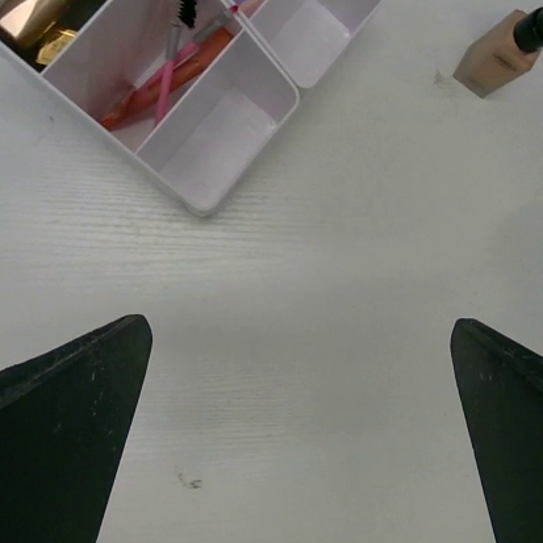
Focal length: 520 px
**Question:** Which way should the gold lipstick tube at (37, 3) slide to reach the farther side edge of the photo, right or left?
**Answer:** right

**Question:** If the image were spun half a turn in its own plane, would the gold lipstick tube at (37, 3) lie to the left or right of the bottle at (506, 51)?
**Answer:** right

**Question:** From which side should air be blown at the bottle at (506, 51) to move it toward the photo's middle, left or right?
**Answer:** right

